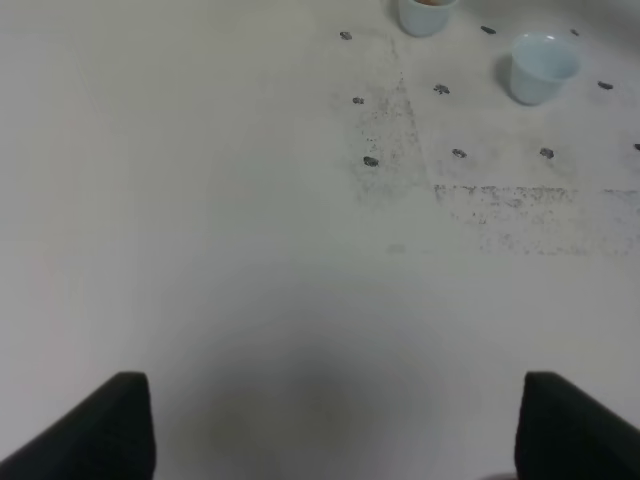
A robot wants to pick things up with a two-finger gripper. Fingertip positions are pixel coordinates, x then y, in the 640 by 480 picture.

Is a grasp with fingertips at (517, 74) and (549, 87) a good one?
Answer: No

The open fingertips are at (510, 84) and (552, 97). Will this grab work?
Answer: No

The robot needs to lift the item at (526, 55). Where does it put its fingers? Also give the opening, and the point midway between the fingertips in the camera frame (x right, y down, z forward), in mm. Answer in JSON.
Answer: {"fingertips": [[489, 61], [578, 101]], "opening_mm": 79, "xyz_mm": [173, -136, 509]}

